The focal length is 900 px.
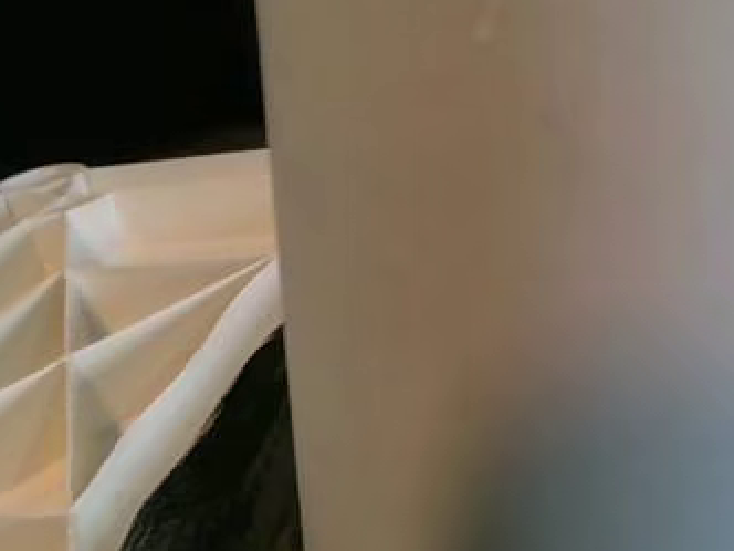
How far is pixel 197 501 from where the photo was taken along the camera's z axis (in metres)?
0.067

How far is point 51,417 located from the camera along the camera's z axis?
301 millimetres

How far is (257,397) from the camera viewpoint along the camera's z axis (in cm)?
7.4

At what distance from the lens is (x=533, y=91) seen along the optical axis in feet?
0.160

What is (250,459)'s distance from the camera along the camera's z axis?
2.70 inches

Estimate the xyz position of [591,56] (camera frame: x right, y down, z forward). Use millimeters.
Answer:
(12, -12, 47)

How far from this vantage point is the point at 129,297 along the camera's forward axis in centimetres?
36.9

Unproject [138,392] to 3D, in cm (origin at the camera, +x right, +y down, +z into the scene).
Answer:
(-7.4, 3.8, 30.3)

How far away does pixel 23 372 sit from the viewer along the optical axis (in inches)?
13.38

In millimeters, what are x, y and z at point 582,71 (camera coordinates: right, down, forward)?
(12, -11, 48)

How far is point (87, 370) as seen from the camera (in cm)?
31.0

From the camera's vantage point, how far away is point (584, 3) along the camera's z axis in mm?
46
